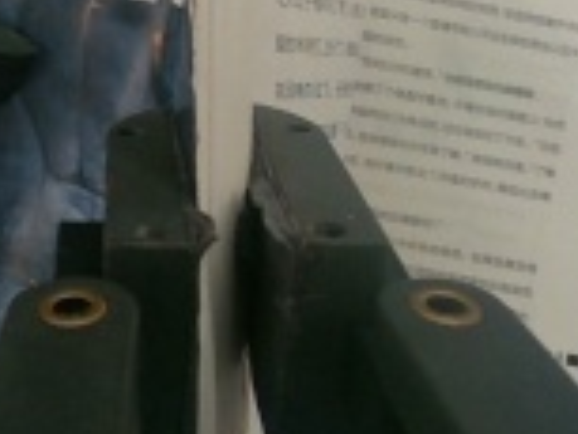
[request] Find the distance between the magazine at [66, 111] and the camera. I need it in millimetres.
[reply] around 183 mm
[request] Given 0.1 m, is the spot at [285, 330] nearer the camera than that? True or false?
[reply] true
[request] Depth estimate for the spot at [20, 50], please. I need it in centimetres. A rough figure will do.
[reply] around 18 cm
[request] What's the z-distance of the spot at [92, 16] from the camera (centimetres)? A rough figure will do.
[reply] around 18 cm
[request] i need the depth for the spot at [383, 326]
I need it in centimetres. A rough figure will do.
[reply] around 7 cm
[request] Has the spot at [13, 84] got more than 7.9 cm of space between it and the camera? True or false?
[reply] true
